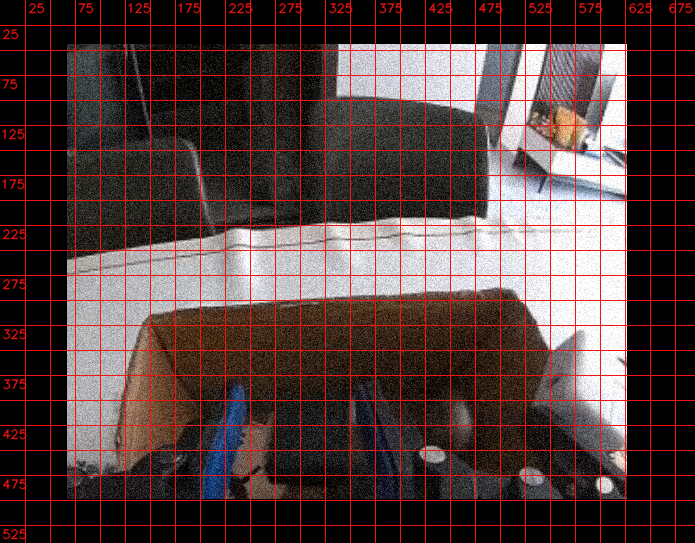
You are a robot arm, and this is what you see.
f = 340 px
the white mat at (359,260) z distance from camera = 43.7 centimeters
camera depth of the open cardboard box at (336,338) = 20.6 centimeters
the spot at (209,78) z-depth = 245.5 centimeters
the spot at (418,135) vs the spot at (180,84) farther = the spot at (180,84)
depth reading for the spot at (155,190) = 43.0 centimeters
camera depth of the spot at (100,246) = 43.5 centimeters
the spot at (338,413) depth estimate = 12.6 centimeters
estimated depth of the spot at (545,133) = 207.5 centimeters
